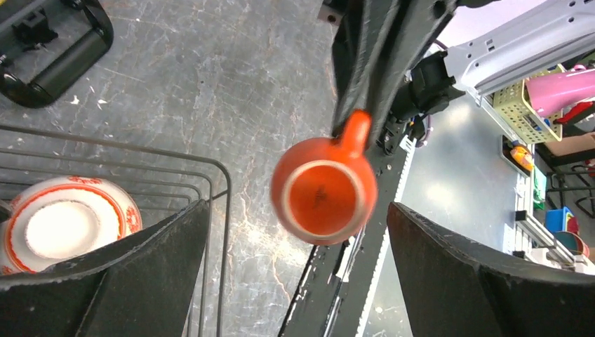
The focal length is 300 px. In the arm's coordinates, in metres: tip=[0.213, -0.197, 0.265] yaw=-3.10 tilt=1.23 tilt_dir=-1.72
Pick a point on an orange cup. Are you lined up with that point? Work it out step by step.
Orange cup: at (323, 182)
Going straight down, the gripper lands at: (291, 209)
Error right in the picture ≈ 0.013 m
Error up in the picture ≈ 0.012 m
Picture right, in the arm's axes = (cos(yaw), sin(yaw)) = (cos(-3.10), sin(-3.10)) = (-0.999, -0.042)
Picture up, in the arm's axes = (-sin(yaw), cos(yaw)) = (0.042, -0.999)
Move = error right × picture right + error up × picture up = 0.013 × (-0.999, -0.042) + 0.012 × (0.042, -0.999) = (-0.012, -0.013) m
Goal = tip + move = (0.213, -0.197) + (-0.012, -0.013) = (0.201, -0.210) m
Length of the move = √((-0.012)² + (-0.013)²) = 0.018 m
Lined up (within 0.02 m)? 0.018 < 0.02, so yes
